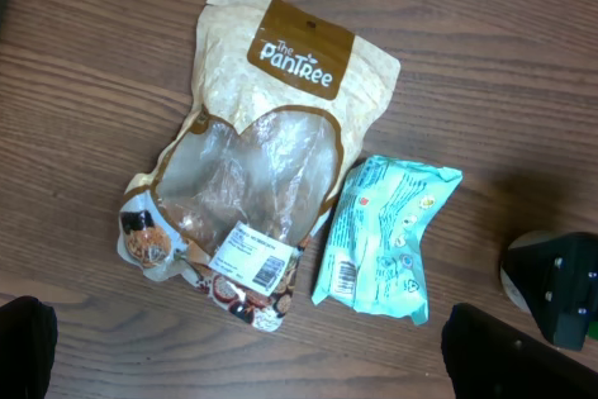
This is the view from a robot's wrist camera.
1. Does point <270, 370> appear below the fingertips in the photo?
Yes.
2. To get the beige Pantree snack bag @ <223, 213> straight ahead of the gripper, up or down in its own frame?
Down.
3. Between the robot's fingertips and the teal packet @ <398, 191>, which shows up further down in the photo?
The robot's fingertips.
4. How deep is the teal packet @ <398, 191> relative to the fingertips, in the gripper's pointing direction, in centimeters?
18.1 centimeters.
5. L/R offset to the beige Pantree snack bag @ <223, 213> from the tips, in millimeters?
Left: 14 millimeters.
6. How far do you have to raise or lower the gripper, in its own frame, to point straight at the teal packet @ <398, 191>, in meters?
Down: 0.063 meters.
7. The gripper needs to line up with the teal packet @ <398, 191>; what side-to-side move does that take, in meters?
Right: 0.106 meters.
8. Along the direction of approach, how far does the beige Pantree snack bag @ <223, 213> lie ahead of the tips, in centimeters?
16.6 centimeters.
